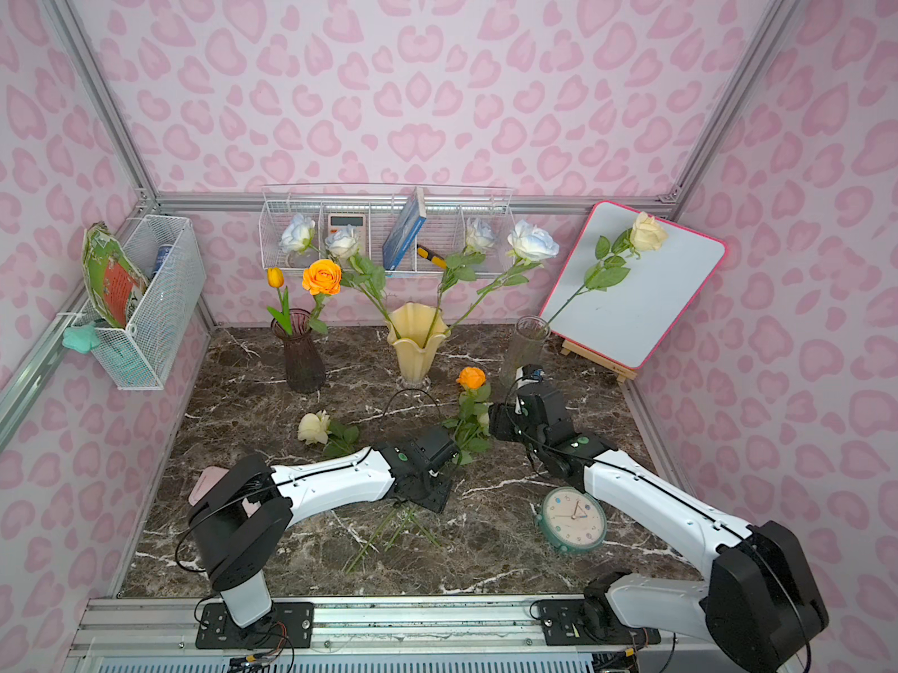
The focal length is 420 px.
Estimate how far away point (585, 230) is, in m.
0.99
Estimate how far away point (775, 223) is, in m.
0.76
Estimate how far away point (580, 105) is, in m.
0.84
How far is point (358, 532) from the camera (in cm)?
86.1
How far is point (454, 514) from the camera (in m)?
0.88
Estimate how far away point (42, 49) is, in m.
0.69
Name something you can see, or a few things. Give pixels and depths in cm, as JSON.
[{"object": "blue white rose two", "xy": [479, 236], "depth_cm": 83.8}, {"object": "blue white rose one", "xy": [297, 236], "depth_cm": 80.5}, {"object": "blue book", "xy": [408, 224], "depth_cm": 89.6}, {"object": "purple glass vase", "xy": [305, 366], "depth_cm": 101.4}, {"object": "green clip hook", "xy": [82, 339], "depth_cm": 63.5}, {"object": "yellow utility knife", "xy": [435, 259], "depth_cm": 99.2}]
